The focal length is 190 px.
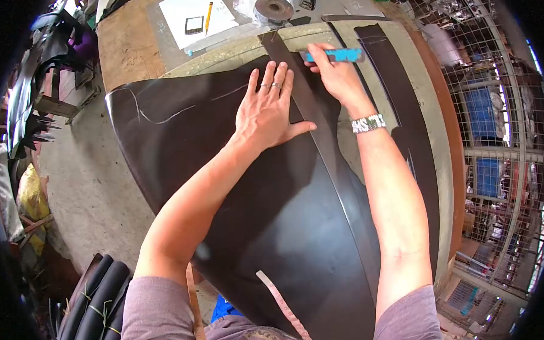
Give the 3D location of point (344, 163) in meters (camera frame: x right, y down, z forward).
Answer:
(0.165, -0.015, 0.399)

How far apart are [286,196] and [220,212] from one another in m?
0.140

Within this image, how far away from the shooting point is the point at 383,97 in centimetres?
41.8

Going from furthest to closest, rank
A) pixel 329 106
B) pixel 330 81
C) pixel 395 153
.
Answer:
1. pixel 329 106
2. pixel 330 81
3. pixel 395 153

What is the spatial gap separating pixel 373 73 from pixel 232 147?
429 millimetres

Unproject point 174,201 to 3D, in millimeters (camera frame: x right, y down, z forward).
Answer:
(-138, 44, 232)

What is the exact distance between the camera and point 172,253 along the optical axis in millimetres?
202

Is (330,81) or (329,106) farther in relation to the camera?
(329,106)

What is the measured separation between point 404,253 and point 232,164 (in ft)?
0.917

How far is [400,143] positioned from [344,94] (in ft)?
3.077

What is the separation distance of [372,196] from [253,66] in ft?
1.047

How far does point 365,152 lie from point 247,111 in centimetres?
20.7

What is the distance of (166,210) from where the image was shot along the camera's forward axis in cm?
22.3

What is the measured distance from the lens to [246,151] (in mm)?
289

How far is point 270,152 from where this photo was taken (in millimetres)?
360

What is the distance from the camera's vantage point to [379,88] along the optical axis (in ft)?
1.356

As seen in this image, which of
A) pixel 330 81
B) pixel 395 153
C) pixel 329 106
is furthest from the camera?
pixel 329 106

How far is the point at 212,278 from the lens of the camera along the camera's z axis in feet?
1.196

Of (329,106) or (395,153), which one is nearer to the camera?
(395,153)

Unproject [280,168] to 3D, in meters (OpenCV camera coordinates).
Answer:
(0.016, -0.002, 0.372)

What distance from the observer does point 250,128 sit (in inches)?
11.84

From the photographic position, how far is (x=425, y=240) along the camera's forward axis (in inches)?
6.84
